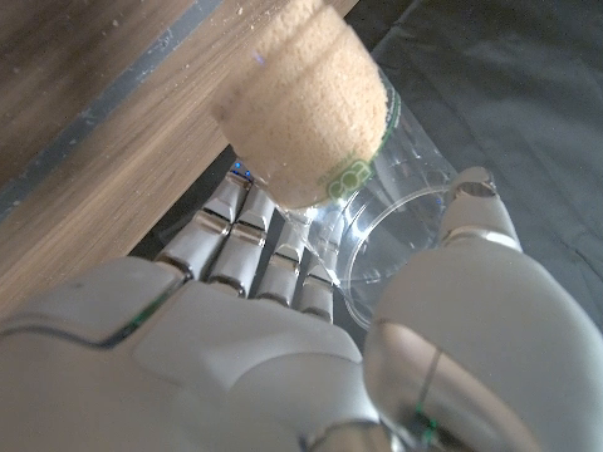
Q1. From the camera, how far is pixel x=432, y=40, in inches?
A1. Approximately 21.2 in

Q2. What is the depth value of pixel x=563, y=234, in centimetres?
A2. Approximately 59.2 cm

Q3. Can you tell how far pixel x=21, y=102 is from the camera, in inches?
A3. Approximately 5.1 in

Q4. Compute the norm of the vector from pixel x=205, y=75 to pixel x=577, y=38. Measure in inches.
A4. Approximately 31.9 in

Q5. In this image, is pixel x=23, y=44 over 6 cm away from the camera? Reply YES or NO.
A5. YES

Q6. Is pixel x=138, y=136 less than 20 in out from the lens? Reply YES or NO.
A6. YES

